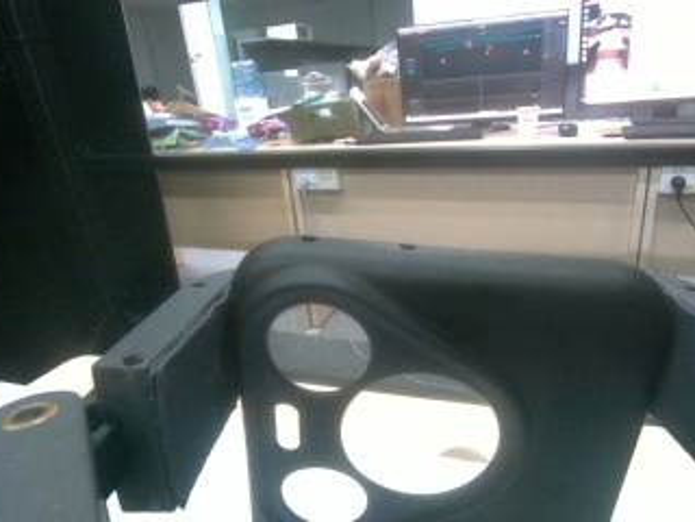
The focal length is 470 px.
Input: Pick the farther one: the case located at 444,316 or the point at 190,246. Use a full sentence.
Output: Of the case located at 444,316 and the point at 190,246, the more remote from the camera is the point at 190,246.
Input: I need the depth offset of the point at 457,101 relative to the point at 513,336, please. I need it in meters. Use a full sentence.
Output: The distance from the camera to the point at 457,101 exceeds that to the point at 513,336 by 1.70 m.
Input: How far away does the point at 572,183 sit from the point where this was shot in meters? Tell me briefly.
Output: The depth of the point at 572,183 is 1.42 m.
